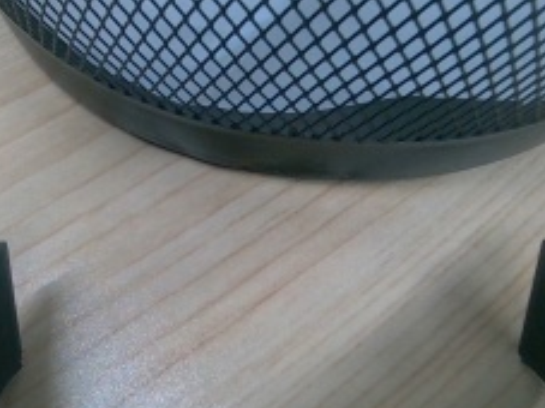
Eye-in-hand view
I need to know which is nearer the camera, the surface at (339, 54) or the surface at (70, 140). the surface at (339, 54)
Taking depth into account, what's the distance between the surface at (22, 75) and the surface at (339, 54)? Around 10.4cm.
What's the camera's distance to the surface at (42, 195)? The camera is 14.2cm from the surface at (42, 195).
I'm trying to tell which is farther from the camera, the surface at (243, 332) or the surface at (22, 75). I'd go with the surface at (22, 75).
